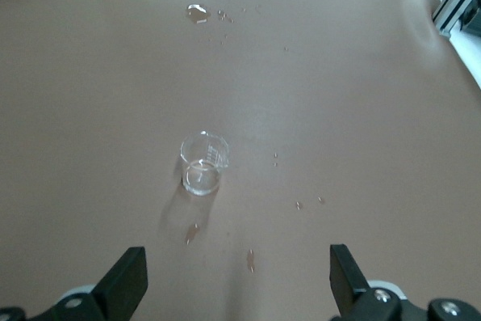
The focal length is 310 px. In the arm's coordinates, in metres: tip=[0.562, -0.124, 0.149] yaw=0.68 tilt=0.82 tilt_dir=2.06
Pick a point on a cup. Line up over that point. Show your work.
Cup: at (205, 150)
Spot straight below the gripper: (214, 308)
Gap right in the picture ≈ -0.025 m
Gap up in the picture ≈ 0.176 m
Picture right, in the arm's axes = (cos(yaw), sin(yaw)) = (cos(0.68), sin(0.68)) = (0.778, 0.629)
Picture up, in the arm's axes = (-sin(yaw), cos(yaw)) = (-0.629, 0.778)
Move = gap right × picture right + gap up × picture up = -0.025 × (0.778, 0.629) + 0.176 × (-0.629, 0.778) = (-0.130, 0.121) m
New position = tip + move = (0.562, -0.124) + (-0.130, 0.121) = (0.432, -0.003) m
Length of the move = √((-0.130)² + 0.121²) = 0.178 m
Lined up to begin with (within 0.02 m)? 0.178 ≥ 0.02, so no
